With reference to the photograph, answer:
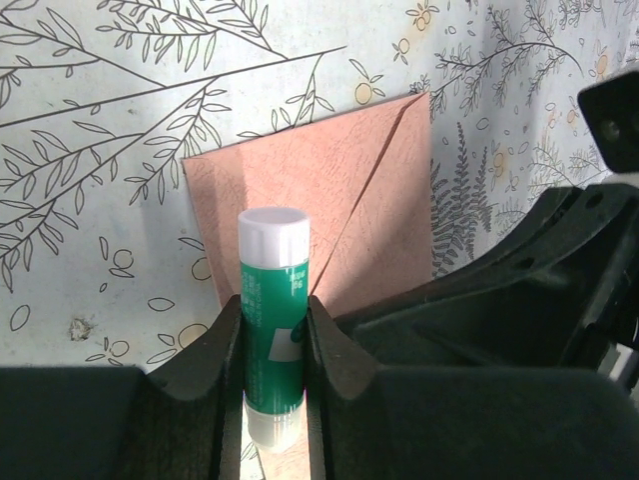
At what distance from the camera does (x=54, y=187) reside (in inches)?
4.15

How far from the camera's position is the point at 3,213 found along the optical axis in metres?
0.099

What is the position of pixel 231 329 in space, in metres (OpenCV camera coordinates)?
(-0.023, 0.023, 0.108)

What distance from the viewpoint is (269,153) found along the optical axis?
0.470 feet

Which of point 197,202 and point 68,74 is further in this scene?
point 197,202

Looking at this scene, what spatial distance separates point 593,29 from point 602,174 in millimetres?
109

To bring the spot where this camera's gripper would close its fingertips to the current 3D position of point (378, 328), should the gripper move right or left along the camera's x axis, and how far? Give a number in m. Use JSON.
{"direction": "right", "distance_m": 0.037}

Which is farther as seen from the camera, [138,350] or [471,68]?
[471,68]

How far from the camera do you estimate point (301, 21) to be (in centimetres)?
14.0

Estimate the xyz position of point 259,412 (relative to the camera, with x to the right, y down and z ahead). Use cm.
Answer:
(-1.9, 5.3, 12.9)

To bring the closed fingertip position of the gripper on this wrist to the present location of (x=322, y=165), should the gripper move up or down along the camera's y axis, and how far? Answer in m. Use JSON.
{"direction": "up", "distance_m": 0.048}

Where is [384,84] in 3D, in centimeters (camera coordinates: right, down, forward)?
(2.5, -6.1, 17.0)

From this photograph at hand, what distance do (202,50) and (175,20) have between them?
1.0 cm

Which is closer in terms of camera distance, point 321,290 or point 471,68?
point 321,290

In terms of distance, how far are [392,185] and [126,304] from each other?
11.5 centimetres

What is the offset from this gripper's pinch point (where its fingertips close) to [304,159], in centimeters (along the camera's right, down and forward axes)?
(0.9, -4.9, 0.4)

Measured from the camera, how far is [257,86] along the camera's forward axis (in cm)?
13.5

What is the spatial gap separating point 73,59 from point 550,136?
25.7cm

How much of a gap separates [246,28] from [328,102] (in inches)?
1.56

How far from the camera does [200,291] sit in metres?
0.140

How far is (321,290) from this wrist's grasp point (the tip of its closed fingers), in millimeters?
29

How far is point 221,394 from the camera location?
8.4 centimetres

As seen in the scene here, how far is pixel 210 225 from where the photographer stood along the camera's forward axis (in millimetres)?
136

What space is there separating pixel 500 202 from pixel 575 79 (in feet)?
0.302

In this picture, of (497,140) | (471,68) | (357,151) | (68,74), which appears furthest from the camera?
(497,140)

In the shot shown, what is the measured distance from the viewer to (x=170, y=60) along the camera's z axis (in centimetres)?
11.7

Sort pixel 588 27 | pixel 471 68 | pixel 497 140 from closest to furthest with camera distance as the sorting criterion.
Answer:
pixel 471 68, pixel 497 140, pixel 588 27
